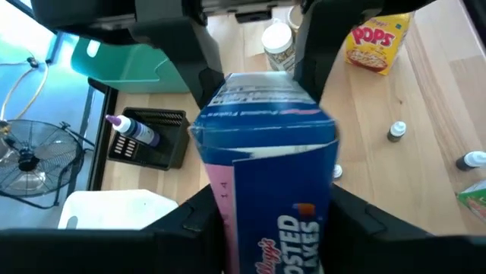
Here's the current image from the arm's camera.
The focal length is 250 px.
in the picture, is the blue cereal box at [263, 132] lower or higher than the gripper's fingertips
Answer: Higher.
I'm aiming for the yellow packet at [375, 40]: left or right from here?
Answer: Right.
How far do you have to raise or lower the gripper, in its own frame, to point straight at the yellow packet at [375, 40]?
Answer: Up: 2.7 in.
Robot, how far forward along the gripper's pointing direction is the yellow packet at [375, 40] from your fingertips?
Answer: ~11.1 in.
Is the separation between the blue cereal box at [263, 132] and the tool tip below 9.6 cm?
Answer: Yes.
